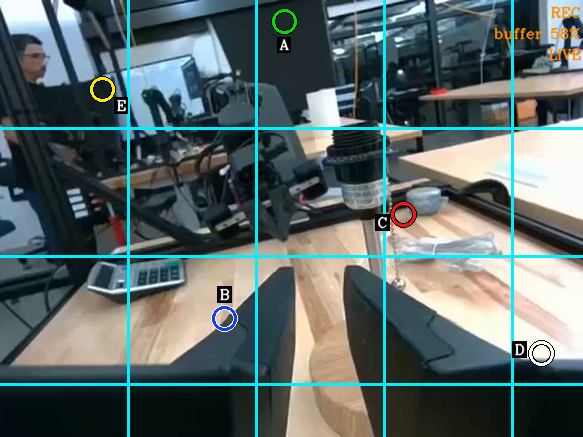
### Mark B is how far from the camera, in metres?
0.50

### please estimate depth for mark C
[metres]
0.73

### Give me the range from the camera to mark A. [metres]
3.84

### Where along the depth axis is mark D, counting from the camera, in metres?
0.33

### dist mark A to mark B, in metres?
3.92

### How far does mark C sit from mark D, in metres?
0.42

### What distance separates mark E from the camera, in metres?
2.48

